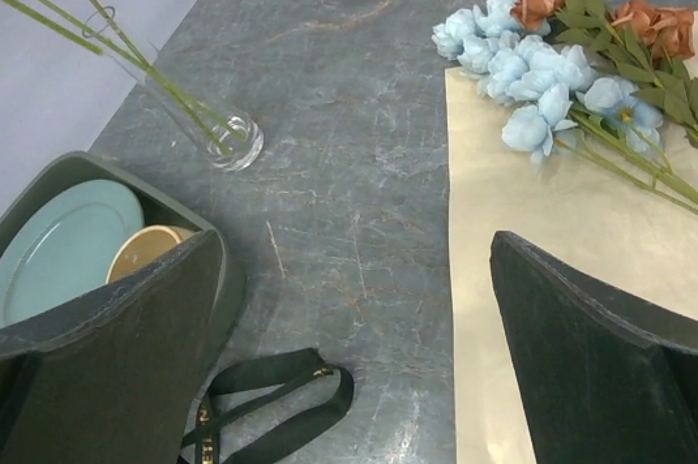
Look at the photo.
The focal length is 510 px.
Sweeping the gripper from the image's right edge toward its left edge, which object does it meet first, the light blue bloom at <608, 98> or the vase?
(a) the vase
(b) the light blue bloom
=> (b) the light blue bloom
Suppose the picture is mirrored left-to-right. Is the vase then to the right or left of the light blue bloom?
(a) right
(b) left
=> (a) right
To move the orange-tan paper at <634, 241> away from the middle of the image, do I slide it right or left?
(a) left
(b) right
=> (b) right
